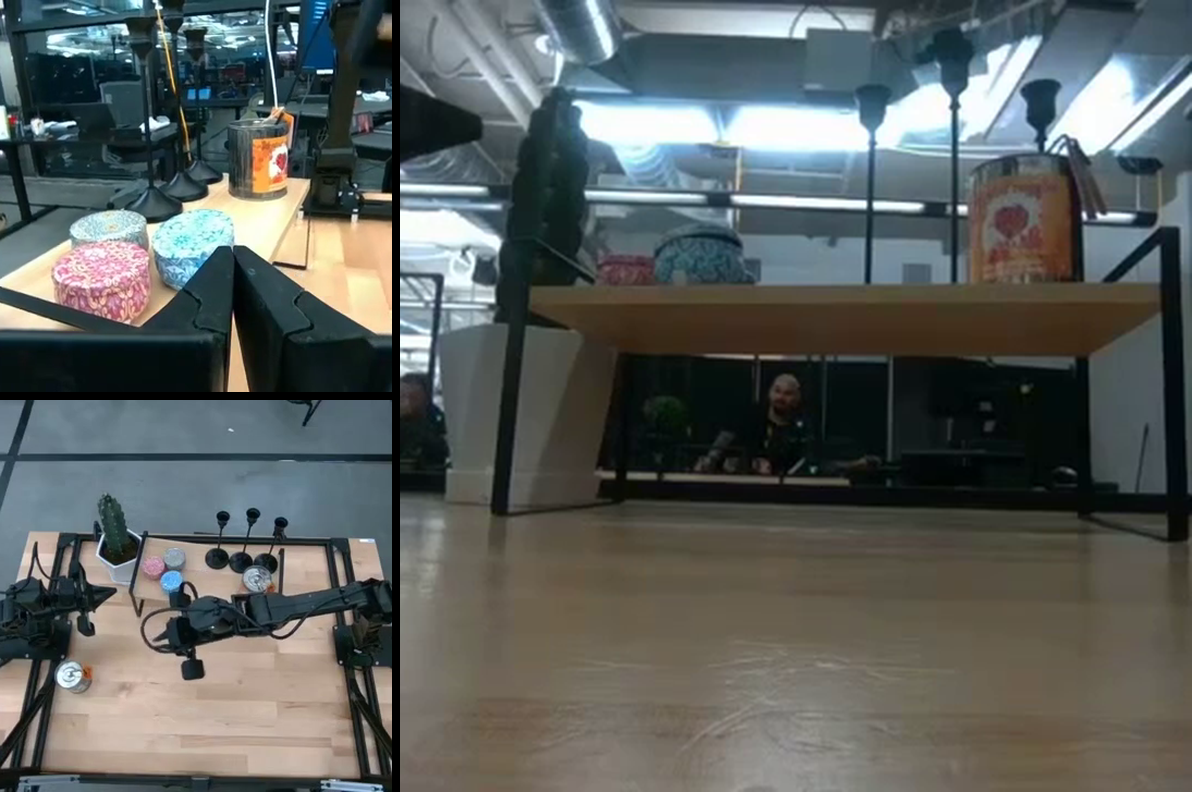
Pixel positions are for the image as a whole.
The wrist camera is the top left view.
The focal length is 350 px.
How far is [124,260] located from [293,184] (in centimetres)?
33.2

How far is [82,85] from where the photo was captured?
367.2 centimetres

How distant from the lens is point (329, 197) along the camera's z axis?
2.474ft

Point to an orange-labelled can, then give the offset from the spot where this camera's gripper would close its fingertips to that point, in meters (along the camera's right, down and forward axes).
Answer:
[259,158], offset (0.065, -0.065, 0.311)

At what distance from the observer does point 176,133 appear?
2384 mm

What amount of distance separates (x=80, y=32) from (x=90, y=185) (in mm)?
1557

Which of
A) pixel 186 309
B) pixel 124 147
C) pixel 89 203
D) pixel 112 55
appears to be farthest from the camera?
pixel 112 55

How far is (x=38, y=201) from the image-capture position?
3.362 meters

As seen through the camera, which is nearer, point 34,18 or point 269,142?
point 269,142

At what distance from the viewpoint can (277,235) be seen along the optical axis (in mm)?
345

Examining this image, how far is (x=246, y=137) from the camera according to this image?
1.375 ft

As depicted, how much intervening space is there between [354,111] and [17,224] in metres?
2.570

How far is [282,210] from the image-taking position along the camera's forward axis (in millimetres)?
406

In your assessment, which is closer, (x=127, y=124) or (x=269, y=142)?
(x=269, y=142)

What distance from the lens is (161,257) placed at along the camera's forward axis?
24.7cm

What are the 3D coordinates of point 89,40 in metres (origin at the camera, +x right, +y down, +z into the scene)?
(-1.073, -1.567, 3.560)

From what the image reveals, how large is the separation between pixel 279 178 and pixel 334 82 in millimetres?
292

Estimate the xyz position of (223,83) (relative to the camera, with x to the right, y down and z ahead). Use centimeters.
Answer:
(27.5, -111.7, 350.4)
